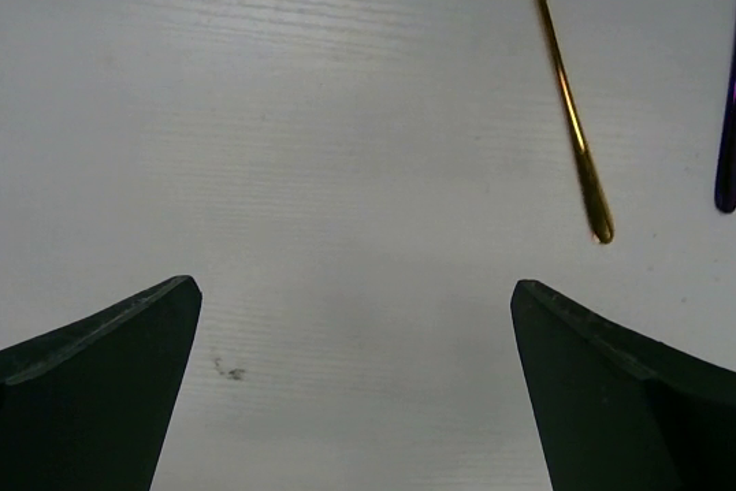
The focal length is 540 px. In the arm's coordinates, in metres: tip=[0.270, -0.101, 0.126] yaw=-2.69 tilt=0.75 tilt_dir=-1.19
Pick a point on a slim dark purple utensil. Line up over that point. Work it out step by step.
Slim dark purple utensil: pixel (731, 138)
Going straight down, the gripper lands at: (349, 232)
Offset right in the image ≈ 0.187 m
Offset up in the image ≈ 0.046 m
Image right, in the arm's axes = (cos(yaw), sin(yaw)) = (cos(-2.69), sin(-2.69)) = (-0.900, -0.436)
Image up, in the arm's axes = (-sin(yaw), cos(yaw)) = (0.436, -0.900)
Move = offset right * image right + offset up * image up = 0.187 * (-0.900, -0.436) + 0.046 * (0.436, -0.900) = (-0.148, -0.123) m
New position = tip + move = (0.270, -0.101) + (-0.148, -0.123) = (0.122, -0.224) m
Distance to move = sqrt((-0.148)^2 + (-0.123)^2) = 0.192 m
Lined up to begin with (within 0.02 m)? 0.192 >= 0.02, so no
